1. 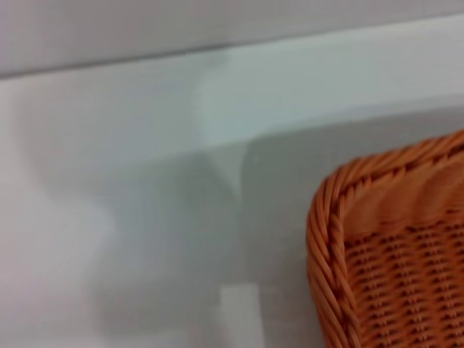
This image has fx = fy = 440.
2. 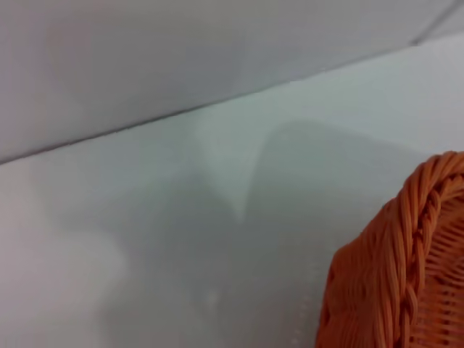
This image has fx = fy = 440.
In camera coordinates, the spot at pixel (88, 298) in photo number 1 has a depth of 0.297m.
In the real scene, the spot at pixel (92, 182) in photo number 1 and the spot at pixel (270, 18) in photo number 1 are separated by 0.168m, point to point.
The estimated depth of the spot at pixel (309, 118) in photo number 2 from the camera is 0.302m.
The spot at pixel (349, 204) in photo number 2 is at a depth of 0.289m.
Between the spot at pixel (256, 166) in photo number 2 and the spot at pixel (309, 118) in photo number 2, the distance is 0.052m.
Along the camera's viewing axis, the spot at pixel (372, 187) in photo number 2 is 0.294m out.
